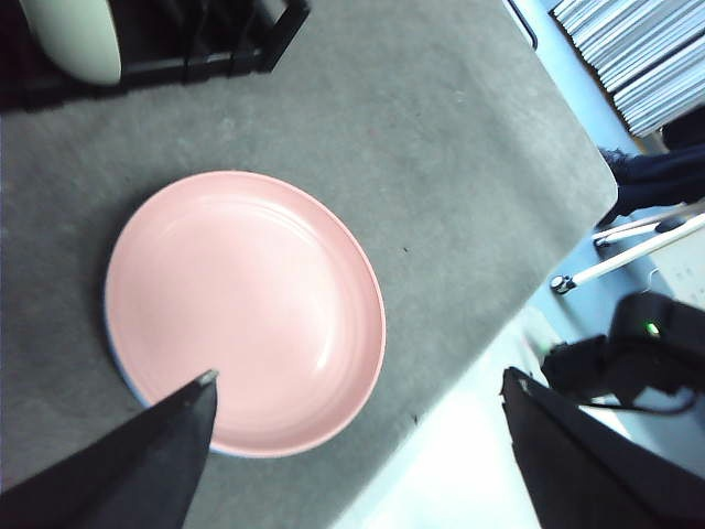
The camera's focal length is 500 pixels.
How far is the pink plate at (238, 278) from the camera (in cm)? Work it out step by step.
True size ≈ 20.1 cm
Edges: (123, 231), (369, 392)
Size in pixels = sqrt((369 - 123)^2 + (392 - 231)^2) = 294 px
Depth = focal length * true size / size in pixels = 500 * 20.1 / 294 = 34.2 cm
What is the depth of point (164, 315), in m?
0.329
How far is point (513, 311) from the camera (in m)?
0.553
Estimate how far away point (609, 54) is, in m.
3.146
